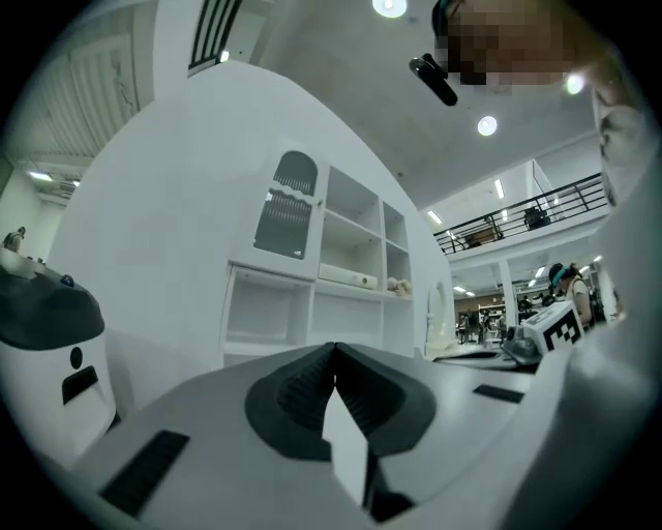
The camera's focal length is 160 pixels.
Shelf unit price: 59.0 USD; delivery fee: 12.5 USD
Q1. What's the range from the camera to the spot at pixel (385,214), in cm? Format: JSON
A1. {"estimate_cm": 108.1}

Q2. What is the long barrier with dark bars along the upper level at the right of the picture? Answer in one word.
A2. Railing

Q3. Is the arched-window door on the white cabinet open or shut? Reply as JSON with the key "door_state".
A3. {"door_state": "shut"}

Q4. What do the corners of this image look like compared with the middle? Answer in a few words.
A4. Dark, nearly black

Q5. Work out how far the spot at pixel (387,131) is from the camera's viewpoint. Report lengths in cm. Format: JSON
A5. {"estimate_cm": 351.5}

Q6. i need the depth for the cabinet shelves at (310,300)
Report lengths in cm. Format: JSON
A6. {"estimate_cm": 54.0}

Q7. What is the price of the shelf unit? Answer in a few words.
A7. 59.0 USD

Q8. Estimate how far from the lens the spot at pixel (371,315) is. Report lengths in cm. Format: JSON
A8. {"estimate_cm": 99.4}

